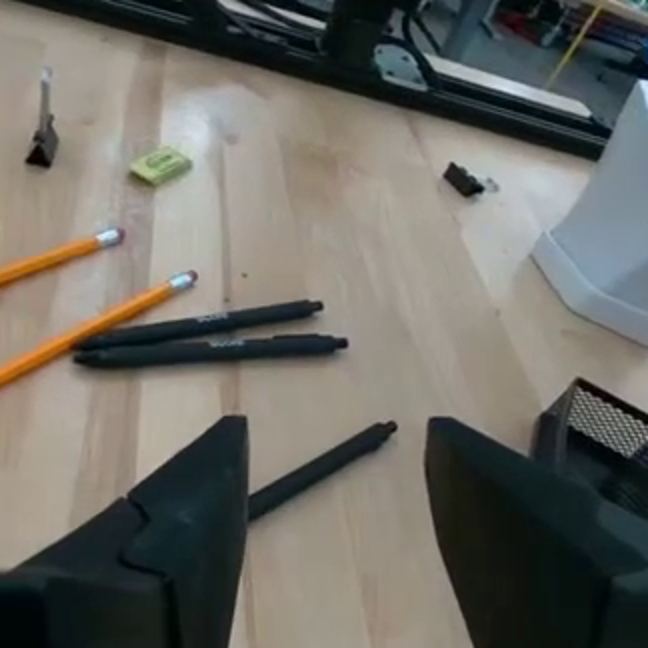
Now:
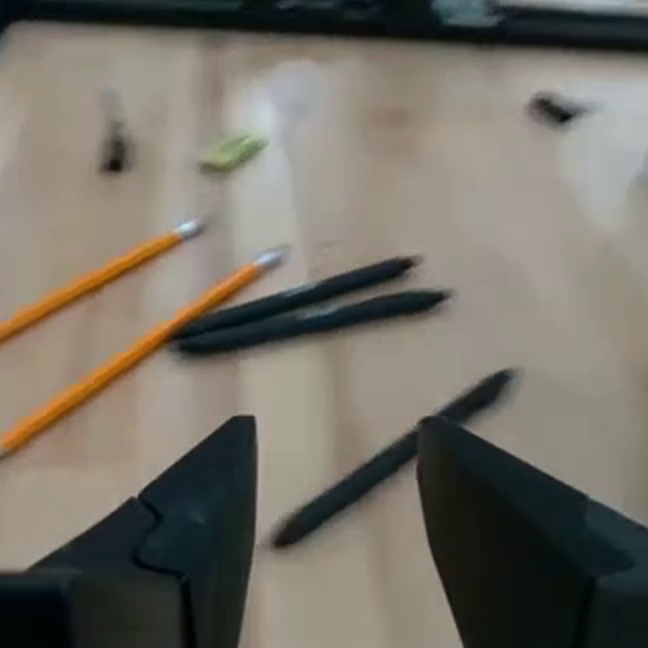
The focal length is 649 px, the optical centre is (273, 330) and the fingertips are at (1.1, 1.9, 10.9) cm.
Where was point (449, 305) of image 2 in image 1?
[346, 353]
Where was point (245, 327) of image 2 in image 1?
[153, 346]
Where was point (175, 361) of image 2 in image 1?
[74, 372]
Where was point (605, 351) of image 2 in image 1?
[476, 416]
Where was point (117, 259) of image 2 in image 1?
[31, 257]
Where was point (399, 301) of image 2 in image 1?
[306, 341]
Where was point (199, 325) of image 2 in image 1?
[106, 338]
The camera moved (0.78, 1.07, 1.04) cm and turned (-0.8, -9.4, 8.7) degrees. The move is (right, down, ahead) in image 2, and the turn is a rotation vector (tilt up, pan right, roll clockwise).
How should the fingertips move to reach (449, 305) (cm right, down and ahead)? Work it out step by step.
Match in image 1: (346, 353)
Lens distortion: small
Corrected for the turn = (346, 353) rotated by (0.8, 9.4, -8.7) degrees = (458, 325)
Disparity in y = 325 − 305 = 20 px
Pixels from centre = 325 − 330 = -5 px
Depth = (focal length × move down − pixels from centre × move ahead) / disparity = (649 × 1.07 − (-5) × 1.04) / 20 = (694.43 − (-5.2)) / 20 = 699.63 / 20 = 35.0 cm
Right of the camera = (x − centre x) × depth / focal length = (449 − 273) × 35.0 / 649 = 9.5 cm
Down from the camera = (y − centre y) × depth / focal length = (305 − 330) × 35.0 / 649 = -1.3 cm
Offset = (right, down, depth) − fingertips = (9.5, -1.3, 35.0) − (1.1, 1.9, 10.9) = (8.4, -3.2, 24.1) cm
Would the fingertips close on that exact spot? no
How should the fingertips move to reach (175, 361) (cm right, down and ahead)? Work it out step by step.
Match in image 1: (74, 372)
Lens distortion: small
Corrected for the turn = (74, 372) rotated by (0.8, 9.4, -8.7) degrees = (193, 382)
Disparity in y = 382 − 361 = 21 px
Pixels from centre = 382 − 330 = 52 px
Depth = (focal length × move down − pixels from centre × move ahead) / disparity = (649 × 1.07 − 52 × 1.04) / 21 = (694.43 − 54.08) / 21 = 640.35 / 21 = 30.5 cm
Right of the camera = (x − centre x) × depth / focal length = (175 − 273) × 30.5 / 649 = -4.6 cm
Down from the camera = (y − centre y) × depth / focal length = (361 − 330) × 30.5 / 649 = 1.5 cm
Offset = (right, down, depth) − fingertips = (-4.6, 1.5, 30.5) − (1.1, 1.9, 10.9) = (-5.7, -0.4, 19.6) cm
Would the fingertips close on that exact spot? no
